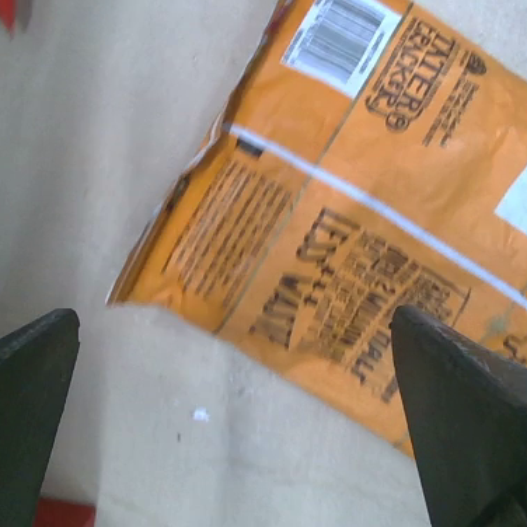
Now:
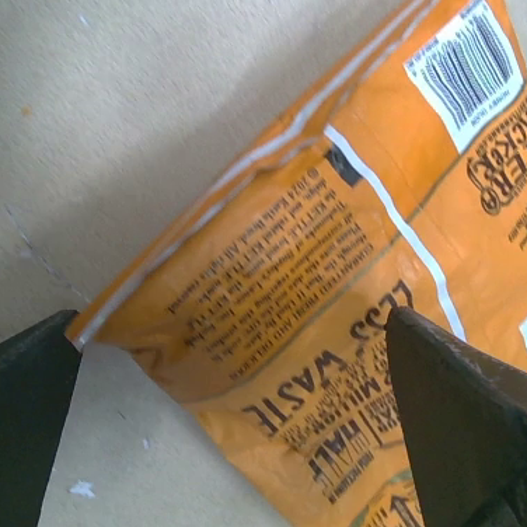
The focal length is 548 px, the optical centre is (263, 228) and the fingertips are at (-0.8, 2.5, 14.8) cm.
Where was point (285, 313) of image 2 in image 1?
[243, 255]
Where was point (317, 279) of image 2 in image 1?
[257, 227]
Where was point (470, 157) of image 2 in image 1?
[367, 97]
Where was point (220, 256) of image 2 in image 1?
[182, 233]
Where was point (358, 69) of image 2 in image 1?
[242, 81]
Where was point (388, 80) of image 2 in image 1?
[270, 76]
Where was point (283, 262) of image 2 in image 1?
[223, 224]
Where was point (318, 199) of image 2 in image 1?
[233, 177]
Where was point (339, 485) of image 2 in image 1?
[388, 387]
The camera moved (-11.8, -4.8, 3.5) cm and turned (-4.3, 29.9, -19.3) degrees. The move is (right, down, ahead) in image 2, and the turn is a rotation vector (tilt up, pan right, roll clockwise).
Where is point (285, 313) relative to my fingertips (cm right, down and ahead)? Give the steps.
Match in image 1: (243, 255)
Lens distortion: small
Without the rotation = (243, 255) rotated by (4.3, -29.9, 19.3) degrees = (-75, 151)
Shift in x = -75 − 285 = -360 px
Pixels from centre = -75 − 263 = -338 px
Depth = (focal length × move right − pixels from centre × move ahead) / shift = (548 × (-11.8) − (-338) × 3.5) / (-360) = (-6466.4 − (-1183)) / (-360) = -5283.4 / (-360) = 14.7 cm
Right of the camera = (x − centre x) × depth / focal length = (285 − 263) × 14.7 / 548 = 0.6 cm
Down from the camera = (y − centre y) × depth / focal length = (313 − 228) × 14.7 / 548 = 2.3 cm
Offset = (right, down, depth) − fingertips = (0.6, 2.3, 14.7) − (-0.8, 2.5, 14.8) = (1.4, -0.2, -0.1) cm
Between the fingers? yes
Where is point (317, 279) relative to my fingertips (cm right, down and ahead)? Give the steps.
Match in image 1: (257, 227)
Lens distortion: small
Without the rotation = (257, 227) rotated by (4.3, -29.9, 19.3) degrees = (-46, 126)
Shift in x = -46 − 317 = -363 px
Pixels from centre = -46 − 263 = -309 px
Depth = (focal length × move right − pixels from centre × move ahead) / shift = (548 × (-11.8) − (-309) × 3.5) / (-363) = (-6466.4 − (-1081.5)) / (-363) = -5384.9 / (-363) = 14.8 cm
Right of the camera = (x − centre x) × depth / focal length = (317 − 263) × 14.8 / 548 = 1.5 cm
Down from the camera = (y − centre y) × depth / focal length = (279 − 228) × 14.8 / 548 = 1.4 cm
Offset = (right, down, depth) − fingertips = (1.5, 1.4, 14.8) − (-0.8, 2.5, 14.8) = (2.3, -1.1, 0.0) cm
Between the fingers? maybe
